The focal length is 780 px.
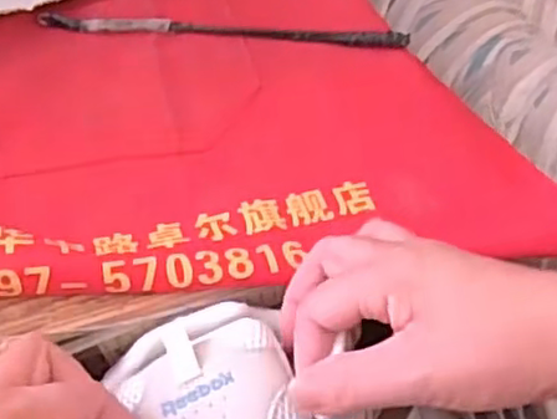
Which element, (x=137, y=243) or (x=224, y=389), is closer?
(x=224, y=389)

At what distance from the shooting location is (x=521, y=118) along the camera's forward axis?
0.619 metres

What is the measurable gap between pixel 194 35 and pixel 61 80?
0.297 feet

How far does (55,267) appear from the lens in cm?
37.2

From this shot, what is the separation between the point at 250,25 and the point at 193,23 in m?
0.037

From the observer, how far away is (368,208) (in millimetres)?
429

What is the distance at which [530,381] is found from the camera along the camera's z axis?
0.931 ft

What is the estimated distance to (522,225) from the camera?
432 millimetres

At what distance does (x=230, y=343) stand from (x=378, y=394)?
7.6cm

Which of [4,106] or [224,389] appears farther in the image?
[4,106]

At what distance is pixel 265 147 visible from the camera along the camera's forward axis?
44.6 cm

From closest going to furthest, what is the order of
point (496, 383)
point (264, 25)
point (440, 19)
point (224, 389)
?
point (496, 383), point (224, 389), point (264, 25), point (440, 19)

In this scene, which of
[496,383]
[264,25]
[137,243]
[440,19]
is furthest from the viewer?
[440,19]

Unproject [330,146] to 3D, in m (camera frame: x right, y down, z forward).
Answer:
(0.030, -0.037, 0.451)

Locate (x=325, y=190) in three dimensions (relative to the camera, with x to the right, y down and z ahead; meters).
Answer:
(0.026, -0.010, 0.433)

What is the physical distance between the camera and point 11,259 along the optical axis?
370 mm

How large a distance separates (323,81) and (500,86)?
0.685ft

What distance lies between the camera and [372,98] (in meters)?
0.473

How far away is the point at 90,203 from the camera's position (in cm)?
41.1

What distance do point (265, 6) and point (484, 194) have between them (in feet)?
0.623

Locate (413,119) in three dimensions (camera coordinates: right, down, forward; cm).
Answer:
(8.0, -5.3, 46.8)

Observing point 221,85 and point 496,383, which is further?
point 221,85

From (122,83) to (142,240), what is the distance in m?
0.112
